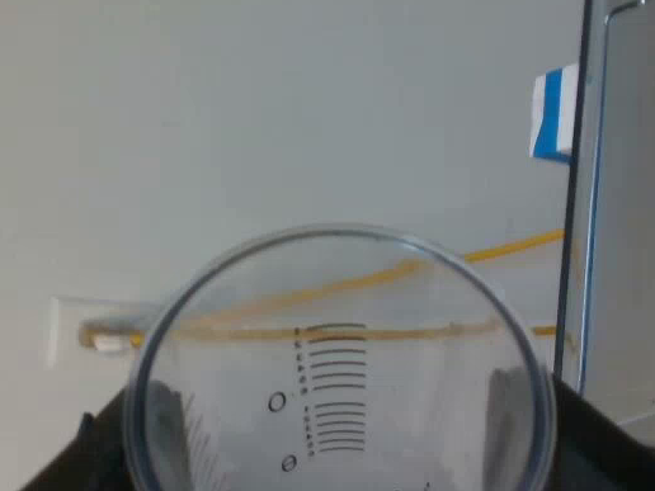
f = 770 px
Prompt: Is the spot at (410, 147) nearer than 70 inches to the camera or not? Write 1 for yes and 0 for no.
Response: 1

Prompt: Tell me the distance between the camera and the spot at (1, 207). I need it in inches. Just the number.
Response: 33.4

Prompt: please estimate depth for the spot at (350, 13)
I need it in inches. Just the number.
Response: 39.2

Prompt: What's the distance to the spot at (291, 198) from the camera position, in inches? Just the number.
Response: 38.1

